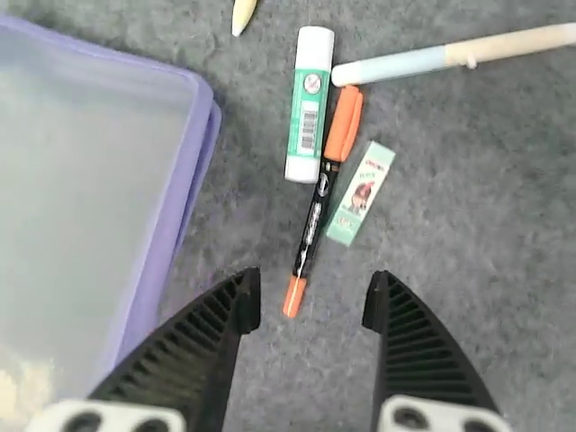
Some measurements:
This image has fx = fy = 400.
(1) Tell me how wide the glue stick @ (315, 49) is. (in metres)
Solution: I'd say 0.019 metres.
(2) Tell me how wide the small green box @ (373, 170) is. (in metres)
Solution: I'd say 0.016 metres.
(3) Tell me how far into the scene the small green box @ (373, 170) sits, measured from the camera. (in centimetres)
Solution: It's 23.1 centimetres away.
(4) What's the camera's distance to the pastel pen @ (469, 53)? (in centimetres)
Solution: Roughly 22.6 centimetres from the viewpoint.
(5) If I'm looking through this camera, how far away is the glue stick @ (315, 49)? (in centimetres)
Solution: That's 22.0 centimetres.
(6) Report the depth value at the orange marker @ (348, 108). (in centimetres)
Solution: 22.9 centimetres or so.
